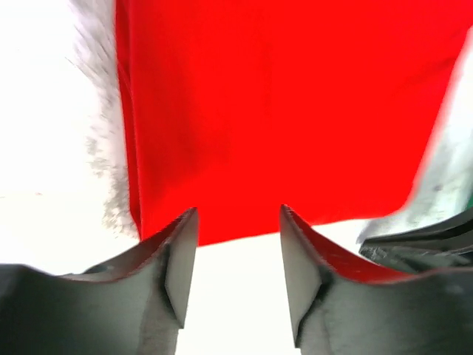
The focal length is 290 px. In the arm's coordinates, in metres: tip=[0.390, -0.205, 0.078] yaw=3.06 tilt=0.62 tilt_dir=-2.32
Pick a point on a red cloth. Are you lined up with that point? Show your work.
Red cloth: pixel (263, 103)
Where the gripper would land, going straight down: (208, 180)
Offset right in the image ≈ 0.036 m
Offset up in the image ≈ 0.047 m
Image right, in the arm's axes = (cos(yaw), sin(yaw)) = (cos(3.06), sin(3.06)) = (-0.997, 0.082)
Image up, in the arm's axes = (-sin(yaw), cos(yaw)) = (-0.082, -0.997)
Move = offset right × image right + offset up × image up = 0.036 × (-0.997, 0.082) + 0.047 × (-0.082, -0.997) = (-0.040, -0.044) m
Target = tip + move = (0.390, -0.205) + (-0.040, -0.044) = (0.350, -0.249) m
Length of the move = √((-0.040)² + (-0.044)²) = 0.059 m
Lined up (within 0.02 m)? 0.059 ≥ 0.02, so no
